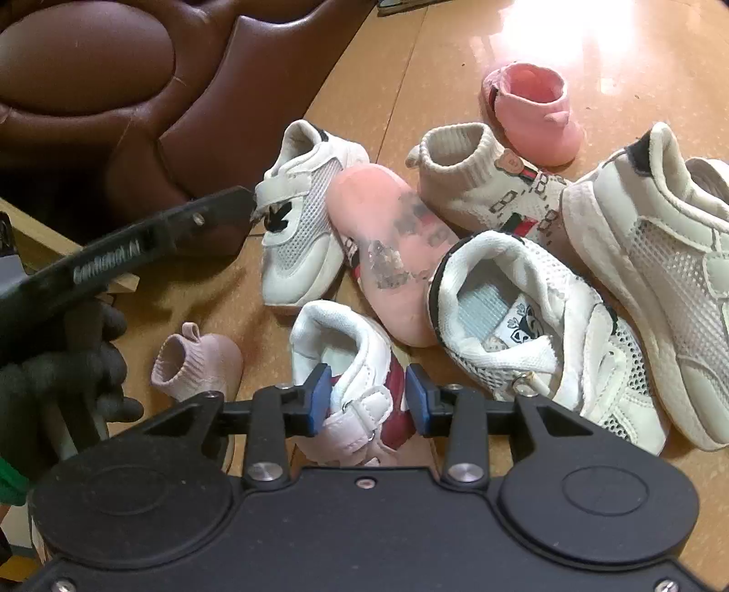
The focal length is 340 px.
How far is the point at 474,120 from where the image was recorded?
0.862 feet

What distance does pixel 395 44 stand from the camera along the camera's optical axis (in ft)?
1.236

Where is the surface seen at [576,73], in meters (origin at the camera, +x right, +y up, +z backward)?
(0.205, 0.220, -0.228)

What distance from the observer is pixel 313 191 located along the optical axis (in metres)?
0.221

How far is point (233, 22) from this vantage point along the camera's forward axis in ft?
0.864

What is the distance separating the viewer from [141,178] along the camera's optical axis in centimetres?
23.0

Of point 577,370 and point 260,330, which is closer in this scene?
point 577,370

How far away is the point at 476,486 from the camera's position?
5.3 cm

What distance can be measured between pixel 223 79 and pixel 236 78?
0.018 meters

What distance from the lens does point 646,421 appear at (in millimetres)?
108

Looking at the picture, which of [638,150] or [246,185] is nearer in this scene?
[638,150]

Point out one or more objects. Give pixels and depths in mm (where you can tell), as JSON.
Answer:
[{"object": "white-and-red strap sneaker", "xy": [356, 364]}, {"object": "pink sock shoe", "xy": [196, 360], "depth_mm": 229}, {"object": "pink boot", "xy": [533, 114], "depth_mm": 176}, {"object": "upturned pink-soled shoe", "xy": [387, 255], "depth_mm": 199}, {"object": "beige knit shoe", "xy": [474, 182], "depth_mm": 177}]

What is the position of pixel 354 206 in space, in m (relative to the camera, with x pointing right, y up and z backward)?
(-0.008, 0.059, -0.215)

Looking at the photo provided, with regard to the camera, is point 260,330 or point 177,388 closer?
point 177,388

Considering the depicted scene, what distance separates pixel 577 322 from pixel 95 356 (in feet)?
0.805

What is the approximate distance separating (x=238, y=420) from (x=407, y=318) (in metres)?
0.122

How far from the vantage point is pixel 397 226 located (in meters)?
0.205

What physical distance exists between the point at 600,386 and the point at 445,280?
8.0 cm
